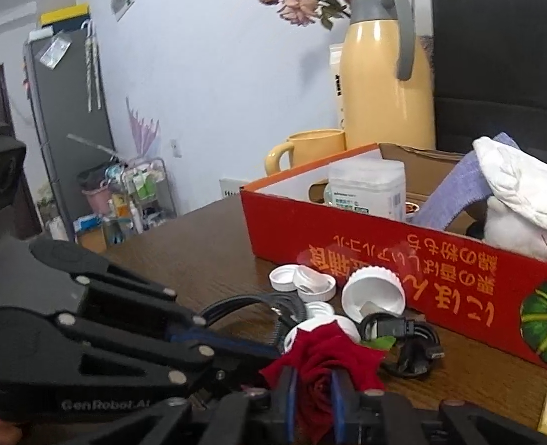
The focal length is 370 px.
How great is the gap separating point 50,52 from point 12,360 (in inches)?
116.97

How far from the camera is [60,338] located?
0.118m

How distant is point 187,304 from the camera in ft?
1.013

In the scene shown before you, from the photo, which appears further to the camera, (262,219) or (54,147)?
(54,147)

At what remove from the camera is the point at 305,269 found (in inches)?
11.32

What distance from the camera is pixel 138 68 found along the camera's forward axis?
1822 millimetres

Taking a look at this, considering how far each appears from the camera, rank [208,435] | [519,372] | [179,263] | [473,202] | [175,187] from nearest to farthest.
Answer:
[208,435], [519,372], [473,202], [179,263], [175,187]

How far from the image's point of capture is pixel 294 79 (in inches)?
38.46

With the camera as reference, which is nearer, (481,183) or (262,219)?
(481,183)

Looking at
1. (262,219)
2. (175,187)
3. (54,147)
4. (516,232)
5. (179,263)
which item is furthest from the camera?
(54,147)

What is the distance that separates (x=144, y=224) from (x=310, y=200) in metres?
1.679

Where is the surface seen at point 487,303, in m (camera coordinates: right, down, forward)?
(0.124, 0.044, 0.186)

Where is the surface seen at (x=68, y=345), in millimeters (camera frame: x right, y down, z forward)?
(-77, 41, 116)

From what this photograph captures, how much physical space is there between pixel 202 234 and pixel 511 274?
0.366 m

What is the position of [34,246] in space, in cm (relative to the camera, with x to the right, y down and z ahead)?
(-12.9, 0.7, 17.0)

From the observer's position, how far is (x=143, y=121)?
6.484 feet

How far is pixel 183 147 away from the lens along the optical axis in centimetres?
165.6

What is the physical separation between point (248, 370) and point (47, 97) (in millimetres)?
2862

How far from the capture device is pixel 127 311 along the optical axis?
170 mm

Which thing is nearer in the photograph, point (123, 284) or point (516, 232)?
point (123, 284)

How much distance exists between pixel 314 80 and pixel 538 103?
59.7 centimetres

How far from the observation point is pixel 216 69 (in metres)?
1.248

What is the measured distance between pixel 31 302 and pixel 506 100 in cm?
60.0
